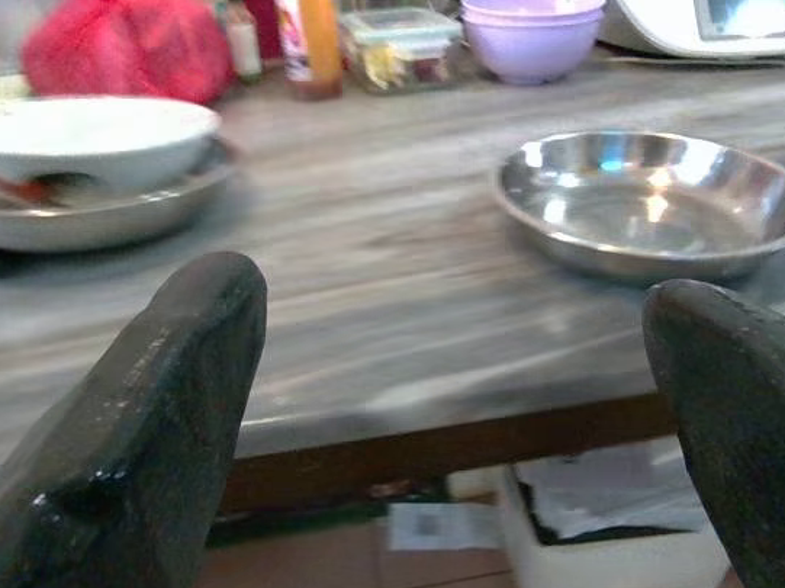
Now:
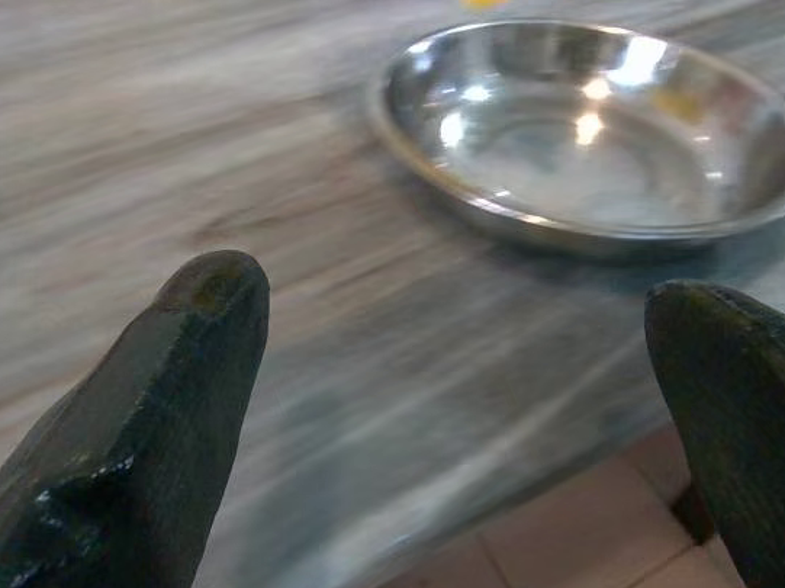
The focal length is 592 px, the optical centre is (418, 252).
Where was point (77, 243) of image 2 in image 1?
[305, 239]
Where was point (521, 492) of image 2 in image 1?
[529, 389]
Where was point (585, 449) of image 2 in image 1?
[578, 376]
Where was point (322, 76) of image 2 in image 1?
[473, 164]
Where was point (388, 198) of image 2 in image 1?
[495, 235]
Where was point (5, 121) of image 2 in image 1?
[275, 177]
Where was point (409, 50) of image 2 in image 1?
[523, 148]
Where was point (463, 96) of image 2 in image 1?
[563, 180]
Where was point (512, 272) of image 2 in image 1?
[565, 283]
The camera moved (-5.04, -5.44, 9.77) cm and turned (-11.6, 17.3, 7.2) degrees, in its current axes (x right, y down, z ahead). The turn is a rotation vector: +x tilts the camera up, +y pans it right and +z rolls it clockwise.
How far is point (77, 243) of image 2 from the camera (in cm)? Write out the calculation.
Same point in image 1: (305, 239)
Lens distortion: small
Corrected for the turn = (305, 239) rotated by (11.6, -17.3, -7.2) degrees = (87, 136)
Shift in y = 136 - 243 = -107 px
Pixels from centre = 136 - 252 = -116 px
Depth = (focal length * move down - pixels from centre * move ahead) / shift = (592 * (-5.44) - (-116) * 9.77) / (-107) = (-3220.48 - (-1133.32)) / (-107) = -2087.16 / (-107) = 19.5 cm
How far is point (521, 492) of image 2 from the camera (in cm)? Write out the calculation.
Same point in image 1: (529, 389)
Lens distortion: small
Corrected for the turn = (529, 389) rotated by (11.6, -17.3, -7.2) degrees = (356, 262)
Shift in y = 262 - 492 = -230 px
Pixels from centre = 262 - 252 = 10 px
Depth = (focal length * move down - pixels from centre * move ahead) / shift = (592 * (-5.44) - 10 * 9.77) / (-230) = (-3220.48 - 97.7) / (-230) = -3318.18 / (-230) = 14.4 cm
